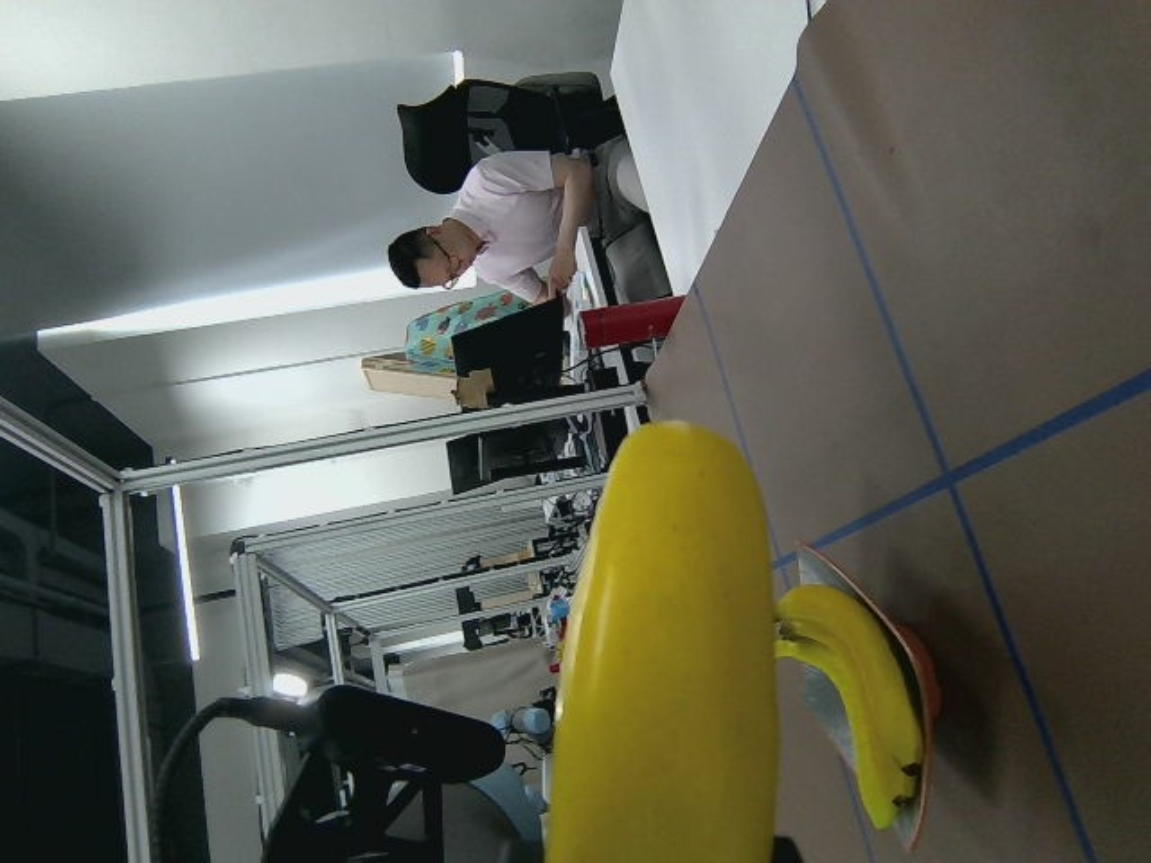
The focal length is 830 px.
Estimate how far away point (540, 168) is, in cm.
262.7
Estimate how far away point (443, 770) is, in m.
0.360
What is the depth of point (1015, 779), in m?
0.640
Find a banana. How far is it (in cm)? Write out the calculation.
Location: (817, 612)
Edges: (795, 588), (922, 730)
Size in pixels = sqrt((922 - 795)**2 + (730 - 588)**2) = 191 px
Physical size ~ 15.6 cm
Distance = focal length * physical size / size in pixels = 830 * 15.6 / 191 = 67.8 cm
